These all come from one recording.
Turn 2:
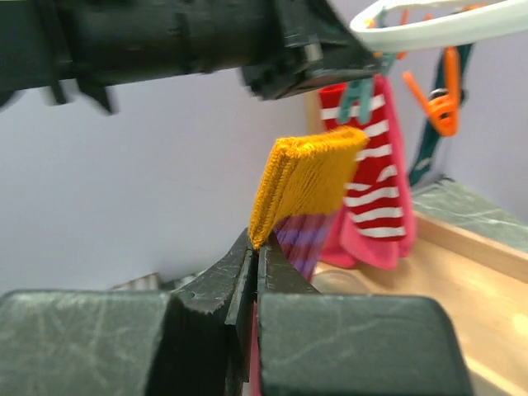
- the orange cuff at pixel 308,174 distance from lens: 130 millimetres
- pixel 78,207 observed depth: 521 millimetres
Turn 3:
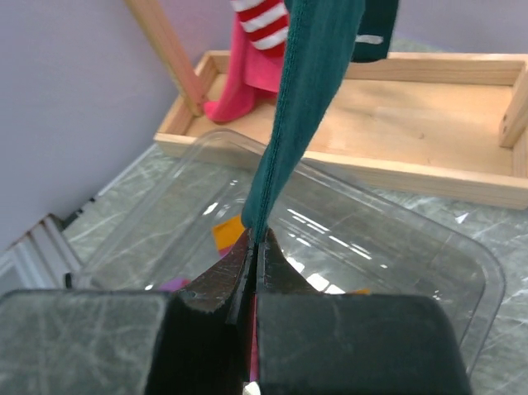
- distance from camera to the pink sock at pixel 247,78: 539 millimetres
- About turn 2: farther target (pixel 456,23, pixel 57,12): Pixel 456,23
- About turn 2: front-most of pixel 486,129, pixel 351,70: Pixel 351,70
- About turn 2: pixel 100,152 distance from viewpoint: 487 millimetres
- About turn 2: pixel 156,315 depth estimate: 33 millimetres
